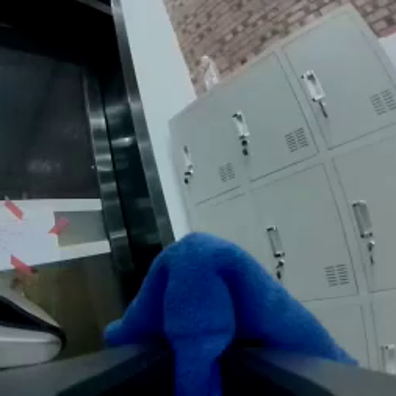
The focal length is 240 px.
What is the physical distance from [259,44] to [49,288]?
5.221 ft

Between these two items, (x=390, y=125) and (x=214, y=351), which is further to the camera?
(x=390, y=125)

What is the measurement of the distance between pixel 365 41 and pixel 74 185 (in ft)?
3.879

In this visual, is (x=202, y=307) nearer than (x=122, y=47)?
Yes

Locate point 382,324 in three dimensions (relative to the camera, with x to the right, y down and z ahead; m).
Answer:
(0.542, 0.358, 0.524)

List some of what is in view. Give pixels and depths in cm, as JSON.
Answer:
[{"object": "cloth", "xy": [199, 340], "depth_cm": 8.2}]

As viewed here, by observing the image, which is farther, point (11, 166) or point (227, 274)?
point (11, 166)

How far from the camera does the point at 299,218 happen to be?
72.1 centimetres

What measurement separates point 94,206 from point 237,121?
0.688m

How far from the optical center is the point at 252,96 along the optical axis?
0.833 meters

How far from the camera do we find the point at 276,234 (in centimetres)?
77.4

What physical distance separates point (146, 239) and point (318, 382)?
0.938 meters

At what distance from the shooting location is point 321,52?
2.167 ft

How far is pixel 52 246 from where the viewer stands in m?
0.801

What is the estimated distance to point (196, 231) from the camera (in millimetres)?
1016

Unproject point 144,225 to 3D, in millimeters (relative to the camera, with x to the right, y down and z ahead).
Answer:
(-220, 114, 953)

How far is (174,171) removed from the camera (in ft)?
3.620

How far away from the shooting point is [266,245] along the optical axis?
794mm
